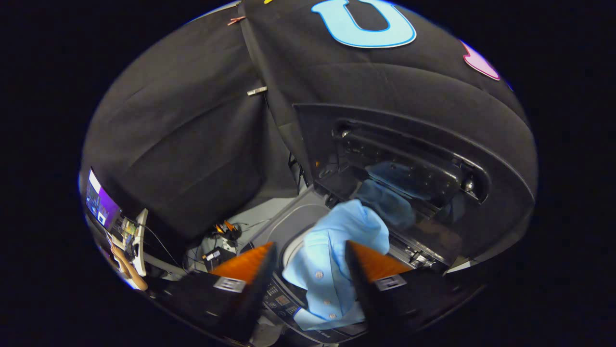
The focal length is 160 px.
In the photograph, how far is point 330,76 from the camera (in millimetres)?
439

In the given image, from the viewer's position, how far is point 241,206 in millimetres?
1036

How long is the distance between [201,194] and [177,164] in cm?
27.4

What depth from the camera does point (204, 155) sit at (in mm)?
705

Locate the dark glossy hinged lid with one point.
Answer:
(408, 163)

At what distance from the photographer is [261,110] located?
2.520ft

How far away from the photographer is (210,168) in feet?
2.502

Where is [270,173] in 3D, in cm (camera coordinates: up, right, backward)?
(4.8, -28.7, -104.1)

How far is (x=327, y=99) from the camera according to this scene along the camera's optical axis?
0.531 m

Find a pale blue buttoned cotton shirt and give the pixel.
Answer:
[337,255]

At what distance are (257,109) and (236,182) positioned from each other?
527 mm

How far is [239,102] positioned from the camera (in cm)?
66.9

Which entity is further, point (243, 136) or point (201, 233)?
point (201, 233)

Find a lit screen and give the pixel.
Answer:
(100,204)

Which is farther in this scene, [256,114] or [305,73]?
[256,114]

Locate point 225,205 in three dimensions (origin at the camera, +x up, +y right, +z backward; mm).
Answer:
(-196, -588, -946)

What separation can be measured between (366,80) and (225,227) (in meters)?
1.239

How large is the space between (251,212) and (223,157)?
1.619 ft

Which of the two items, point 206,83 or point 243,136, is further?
point 243,136

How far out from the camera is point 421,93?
277 millimetres
